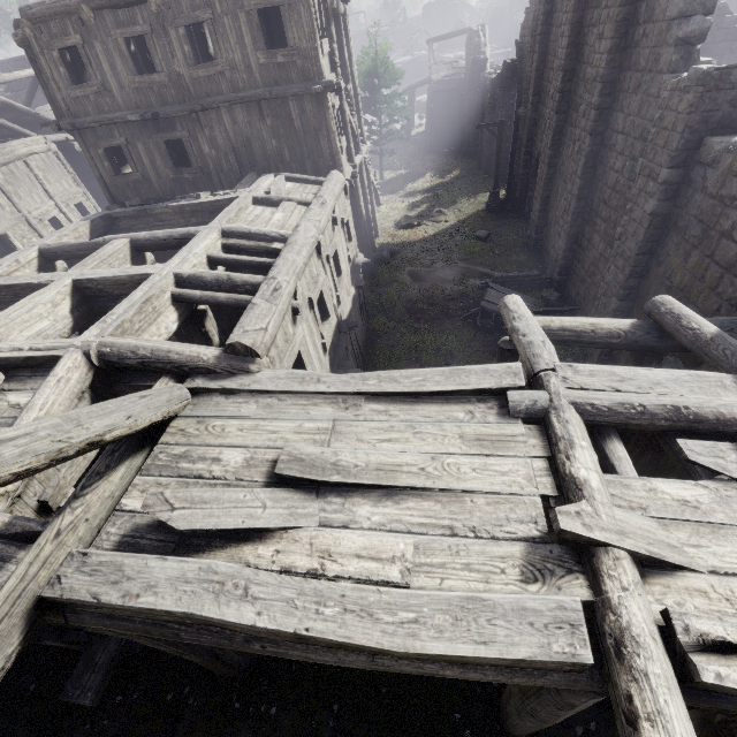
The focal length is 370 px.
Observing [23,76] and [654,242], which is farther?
[23,76]

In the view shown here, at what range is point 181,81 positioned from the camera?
1197 cm

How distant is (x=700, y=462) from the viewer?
3.40m

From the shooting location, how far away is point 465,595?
2723mm

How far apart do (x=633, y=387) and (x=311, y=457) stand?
138 inches

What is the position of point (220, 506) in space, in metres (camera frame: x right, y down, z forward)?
(-1.39, 1.29, 3.46)

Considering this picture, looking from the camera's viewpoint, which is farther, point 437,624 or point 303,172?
point 303,172

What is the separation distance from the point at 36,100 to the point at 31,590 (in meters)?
65.8

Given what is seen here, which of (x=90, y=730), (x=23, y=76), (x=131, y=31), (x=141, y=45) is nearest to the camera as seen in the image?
(x=90, y=730)

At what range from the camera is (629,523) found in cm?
303

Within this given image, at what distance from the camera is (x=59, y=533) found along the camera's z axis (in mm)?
3533

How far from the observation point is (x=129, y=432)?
391 cm

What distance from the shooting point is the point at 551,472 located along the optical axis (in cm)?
349

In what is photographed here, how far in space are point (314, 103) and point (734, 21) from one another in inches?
774

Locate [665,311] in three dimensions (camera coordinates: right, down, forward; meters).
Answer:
(4.48, -0.86, 5.56)

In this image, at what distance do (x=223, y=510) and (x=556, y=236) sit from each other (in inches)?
640

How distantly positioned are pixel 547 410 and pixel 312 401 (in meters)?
2.67

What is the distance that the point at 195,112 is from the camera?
40.8ft

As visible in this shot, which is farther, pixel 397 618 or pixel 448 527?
pixel 448 527

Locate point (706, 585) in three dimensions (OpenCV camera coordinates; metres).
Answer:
(2.52, 1.62, 2.74)

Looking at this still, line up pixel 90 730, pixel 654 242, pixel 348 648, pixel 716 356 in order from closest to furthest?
pixel 348 648 → pixel 716 356 → pixel 90 730 → pixel 654 242

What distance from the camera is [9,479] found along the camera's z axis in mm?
2834

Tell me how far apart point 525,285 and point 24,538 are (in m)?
16.9
